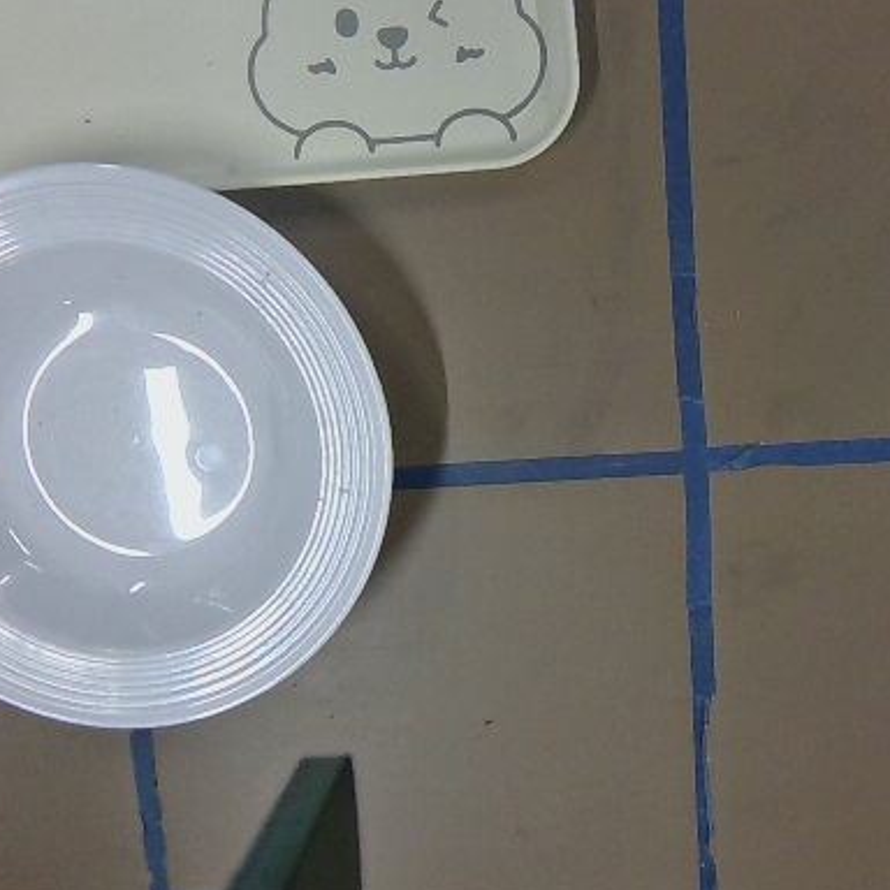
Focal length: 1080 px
Where does the plate @ 121,448 sit relative to the end effector, in its frame, along all three axes? (in meters) left by 0.208, up by 0.000, forward by 0.283
